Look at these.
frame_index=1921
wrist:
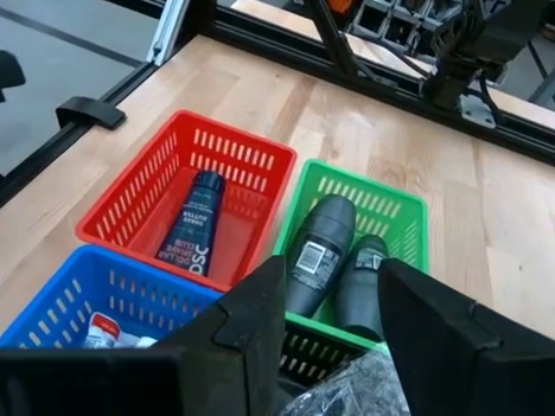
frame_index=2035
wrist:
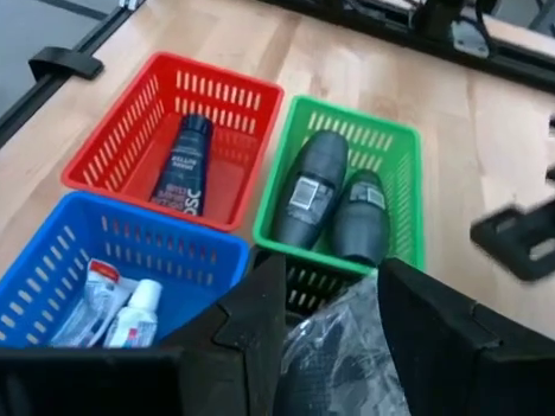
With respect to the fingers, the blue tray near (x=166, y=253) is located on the left.
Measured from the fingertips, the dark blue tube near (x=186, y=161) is 21.8 centimetres away.
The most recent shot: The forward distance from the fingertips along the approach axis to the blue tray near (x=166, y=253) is 12.6 centimetres.
